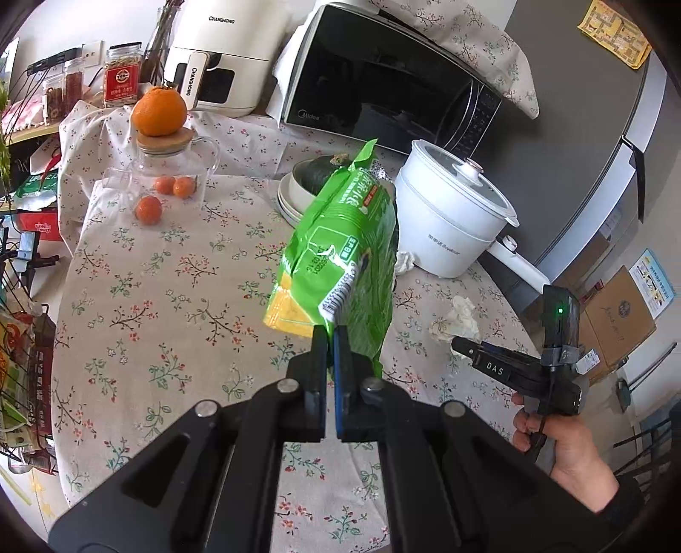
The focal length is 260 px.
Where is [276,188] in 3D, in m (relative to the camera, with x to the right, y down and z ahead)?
(-0.101, -0.153, 0.481)

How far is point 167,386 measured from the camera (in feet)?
0.656

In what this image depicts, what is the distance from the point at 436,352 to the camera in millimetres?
342

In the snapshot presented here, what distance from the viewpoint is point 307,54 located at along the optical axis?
321 mm

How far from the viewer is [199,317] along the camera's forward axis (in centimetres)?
26.4

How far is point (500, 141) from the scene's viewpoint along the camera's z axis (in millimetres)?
600

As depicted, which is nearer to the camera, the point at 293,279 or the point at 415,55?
the point at 293,279

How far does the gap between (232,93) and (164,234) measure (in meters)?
0.318

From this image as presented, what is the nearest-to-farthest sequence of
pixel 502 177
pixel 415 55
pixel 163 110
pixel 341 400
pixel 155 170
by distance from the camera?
1. pixel 341 400
2. pixel 163 110
3. pixel 155 170
4. pixel 415 55
5. pixel 502 177

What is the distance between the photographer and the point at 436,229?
391 millimetres

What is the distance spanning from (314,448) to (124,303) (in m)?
0.260

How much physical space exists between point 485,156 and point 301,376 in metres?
0.859

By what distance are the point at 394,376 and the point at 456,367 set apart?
0.112 metres

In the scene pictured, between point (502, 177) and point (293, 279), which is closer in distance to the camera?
point (293, 279)

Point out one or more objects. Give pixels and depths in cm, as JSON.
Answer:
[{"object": "floral table", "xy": [170, 298], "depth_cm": 26.4}, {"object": "green snack bag", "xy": [345, 251], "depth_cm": 13.2}, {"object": "microwave", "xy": [383, 89], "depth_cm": 40.0}, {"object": "white appliance", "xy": [221, 55], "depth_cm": 33.9}]

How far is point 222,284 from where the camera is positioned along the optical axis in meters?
0.304

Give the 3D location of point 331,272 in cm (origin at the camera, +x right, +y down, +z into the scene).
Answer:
(0.1, 0.2, 12.9)

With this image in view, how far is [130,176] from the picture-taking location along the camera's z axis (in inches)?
10.19
